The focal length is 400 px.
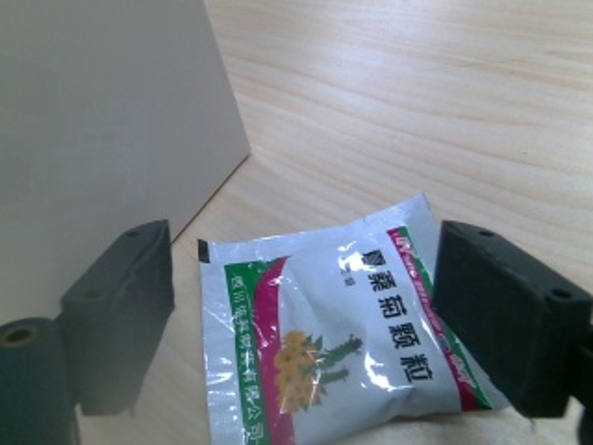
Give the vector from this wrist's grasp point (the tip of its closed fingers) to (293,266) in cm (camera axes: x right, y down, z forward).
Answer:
(-0.2, 0.8, 2.2)

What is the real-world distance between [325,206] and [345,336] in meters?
0.055

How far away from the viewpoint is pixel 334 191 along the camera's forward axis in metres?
0.160

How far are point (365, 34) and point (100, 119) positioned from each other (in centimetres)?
16.1

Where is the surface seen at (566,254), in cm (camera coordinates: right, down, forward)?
(8.4, 1.0, 13.1)

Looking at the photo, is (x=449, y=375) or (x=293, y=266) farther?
(x=293, y=266)

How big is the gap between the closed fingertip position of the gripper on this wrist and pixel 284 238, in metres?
0.034

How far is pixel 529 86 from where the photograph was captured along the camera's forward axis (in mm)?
178

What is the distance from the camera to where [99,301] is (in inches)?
2.55

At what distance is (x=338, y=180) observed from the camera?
16.3 cm

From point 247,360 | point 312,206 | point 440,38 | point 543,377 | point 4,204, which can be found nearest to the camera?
point 543,377

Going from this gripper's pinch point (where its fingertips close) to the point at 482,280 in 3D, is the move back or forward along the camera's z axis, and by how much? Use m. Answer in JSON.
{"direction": "back", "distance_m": 0.031}

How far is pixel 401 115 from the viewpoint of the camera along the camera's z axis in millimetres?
179

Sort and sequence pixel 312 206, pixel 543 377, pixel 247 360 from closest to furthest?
pixel 543 377 < pixel 247 360 < pixel 312 206

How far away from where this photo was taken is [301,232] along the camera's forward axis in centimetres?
14.9

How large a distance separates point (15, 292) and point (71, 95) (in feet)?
0.183

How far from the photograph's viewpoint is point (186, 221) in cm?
15.7

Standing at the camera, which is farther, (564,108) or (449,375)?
(564,108)

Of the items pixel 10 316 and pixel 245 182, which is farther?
pixel 245 182

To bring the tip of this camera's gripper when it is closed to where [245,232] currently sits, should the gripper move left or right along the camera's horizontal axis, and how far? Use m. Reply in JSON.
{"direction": "left", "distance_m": 0.021}

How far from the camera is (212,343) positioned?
0.408ft

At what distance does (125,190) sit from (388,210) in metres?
0.091

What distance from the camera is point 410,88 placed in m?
0.189

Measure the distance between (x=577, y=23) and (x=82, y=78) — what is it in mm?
218

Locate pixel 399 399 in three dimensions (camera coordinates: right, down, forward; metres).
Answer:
(0.026, 0.046, 0.105)

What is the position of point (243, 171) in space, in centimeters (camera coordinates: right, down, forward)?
(-2.3, -2.2, 17.3)

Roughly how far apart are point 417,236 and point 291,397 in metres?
0.067
